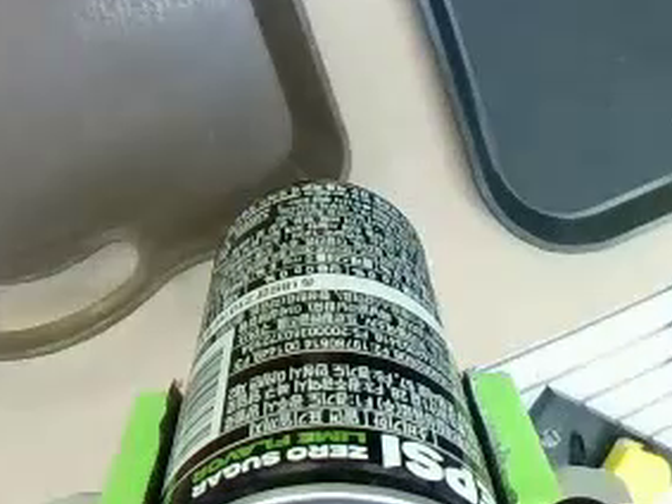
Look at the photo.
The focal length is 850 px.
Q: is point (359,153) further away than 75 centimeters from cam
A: No.
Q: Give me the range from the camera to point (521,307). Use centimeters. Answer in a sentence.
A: The estimated depth of point (521,307) from the camera is 42.0 centimeters.
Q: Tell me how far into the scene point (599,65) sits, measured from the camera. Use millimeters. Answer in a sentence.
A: In this image, the depth of point (599,65) is roughly 381 millimeters.
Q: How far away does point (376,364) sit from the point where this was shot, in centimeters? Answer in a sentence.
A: In camera coordinates, point (376,364) has a depth of 12.0 centimeters.
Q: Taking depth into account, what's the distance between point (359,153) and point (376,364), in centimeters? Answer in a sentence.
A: Measured point to point, point (359,153) and point (376,364) are 26.6 centimeters apart.
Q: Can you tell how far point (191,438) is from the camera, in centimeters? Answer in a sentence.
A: The camera is separated from point (191,438) by 11.6 centimeters.
